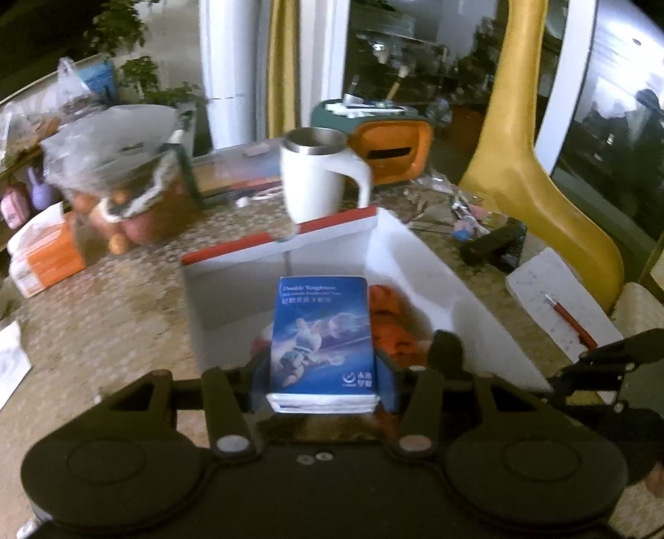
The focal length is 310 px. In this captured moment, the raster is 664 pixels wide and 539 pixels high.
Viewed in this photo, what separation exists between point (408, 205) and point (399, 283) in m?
0.25

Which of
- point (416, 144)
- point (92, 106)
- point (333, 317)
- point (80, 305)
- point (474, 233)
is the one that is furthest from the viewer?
point (92, 106)

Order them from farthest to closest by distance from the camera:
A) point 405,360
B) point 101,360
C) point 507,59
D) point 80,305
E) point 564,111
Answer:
1. point 564,111
2. point 507,59
3. point 80,305
4. point 101,360
5. point 405,360

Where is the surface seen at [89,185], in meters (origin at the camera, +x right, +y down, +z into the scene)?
(-0.287, -0.117, 0.279)

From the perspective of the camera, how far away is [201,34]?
1110 mm

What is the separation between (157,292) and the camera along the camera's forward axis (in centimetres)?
34.8

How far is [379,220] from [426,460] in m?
0.28

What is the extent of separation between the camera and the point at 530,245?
0.47 metres

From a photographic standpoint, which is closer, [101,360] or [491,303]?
[101,360]

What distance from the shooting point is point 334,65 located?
1.27 meters

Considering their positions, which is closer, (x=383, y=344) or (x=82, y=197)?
(x=383, y=344)

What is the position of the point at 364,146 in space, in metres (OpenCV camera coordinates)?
(0.060, -0.212, 0.447)

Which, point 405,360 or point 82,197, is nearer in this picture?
point 405,360

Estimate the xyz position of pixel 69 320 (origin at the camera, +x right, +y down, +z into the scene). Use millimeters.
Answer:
(-343, 51, 303)

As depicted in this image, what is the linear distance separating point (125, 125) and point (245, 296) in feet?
0.91

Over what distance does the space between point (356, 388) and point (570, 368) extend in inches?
6.80

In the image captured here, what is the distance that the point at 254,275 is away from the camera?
0.28 m

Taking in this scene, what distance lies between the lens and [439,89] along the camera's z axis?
2384 mm

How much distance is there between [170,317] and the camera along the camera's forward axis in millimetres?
325

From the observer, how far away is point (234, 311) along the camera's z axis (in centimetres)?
30.4

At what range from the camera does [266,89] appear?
133.7 centimetres

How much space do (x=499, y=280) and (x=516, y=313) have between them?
61 millimetres

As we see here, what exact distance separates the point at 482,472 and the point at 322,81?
1.69 metres
